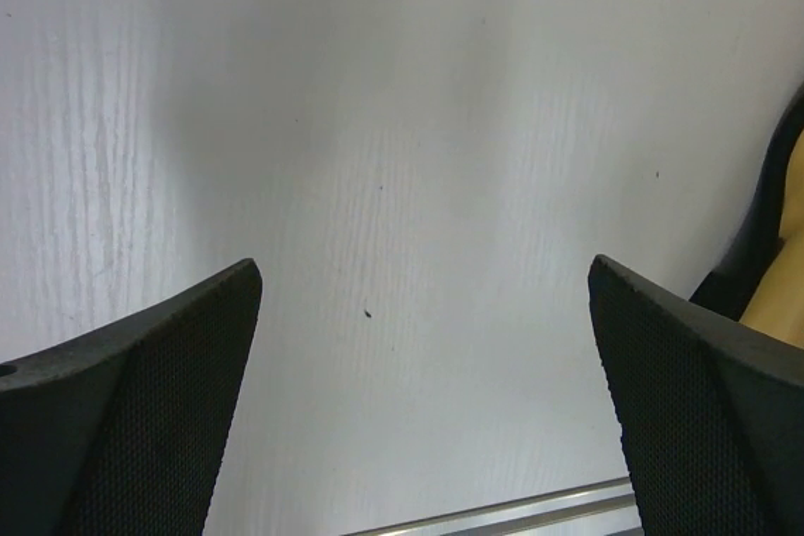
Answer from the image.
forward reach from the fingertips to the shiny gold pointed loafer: 8.0 cm
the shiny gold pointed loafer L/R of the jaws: right
